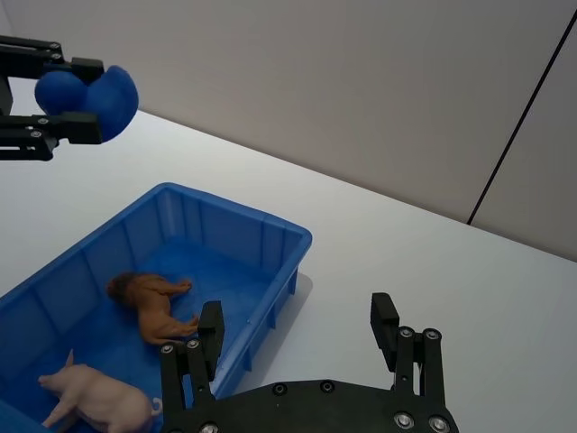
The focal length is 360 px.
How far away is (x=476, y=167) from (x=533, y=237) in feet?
0.398

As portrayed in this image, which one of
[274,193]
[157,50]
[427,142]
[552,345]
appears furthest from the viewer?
[157,50]

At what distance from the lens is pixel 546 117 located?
1.259 ft

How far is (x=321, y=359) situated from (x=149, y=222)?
21.8 cm

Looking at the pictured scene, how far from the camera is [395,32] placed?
411 mm

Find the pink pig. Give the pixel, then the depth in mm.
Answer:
[93,393], 243 mm

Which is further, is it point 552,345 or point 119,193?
point 119,193

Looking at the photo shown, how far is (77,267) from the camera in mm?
298

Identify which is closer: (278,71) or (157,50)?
(278,71)

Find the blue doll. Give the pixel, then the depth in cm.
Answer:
[87, 95], 20.8 cm

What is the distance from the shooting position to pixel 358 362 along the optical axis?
1.034 feet

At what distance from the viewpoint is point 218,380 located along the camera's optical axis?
0.222 metres

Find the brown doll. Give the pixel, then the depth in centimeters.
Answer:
(154, 305), 30.6 centimeters

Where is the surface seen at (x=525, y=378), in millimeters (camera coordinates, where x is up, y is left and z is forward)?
(-144, -213, 314)

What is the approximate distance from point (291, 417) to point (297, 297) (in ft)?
0.858

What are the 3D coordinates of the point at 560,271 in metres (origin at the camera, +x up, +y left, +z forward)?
(-0.065, -0.330, 0.425)

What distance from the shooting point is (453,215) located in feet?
1.626

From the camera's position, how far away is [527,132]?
0.399 meters

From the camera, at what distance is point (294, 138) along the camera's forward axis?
0.553 m

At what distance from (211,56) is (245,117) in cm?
10.5
